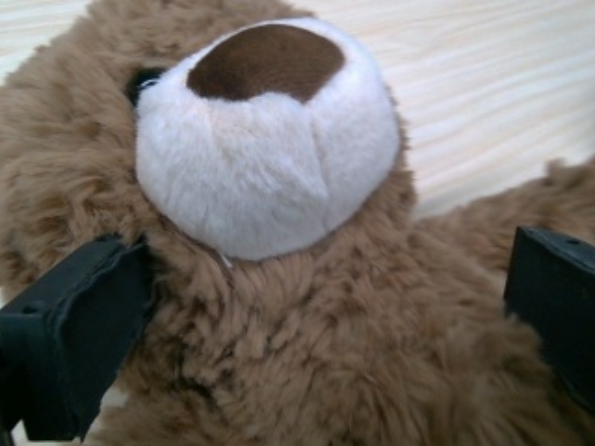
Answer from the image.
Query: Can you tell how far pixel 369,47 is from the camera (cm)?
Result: 24.9 cm
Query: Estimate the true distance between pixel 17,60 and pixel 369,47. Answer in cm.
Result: 19.5 cm
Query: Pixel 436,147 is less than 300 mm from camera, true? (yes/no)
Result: yes
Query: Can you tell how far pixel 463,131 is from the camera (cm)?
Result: 23.8 cm
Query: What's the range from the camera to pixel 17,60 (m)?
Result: 0.205 m
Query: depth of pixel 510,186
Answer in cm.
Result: 22.8 cm
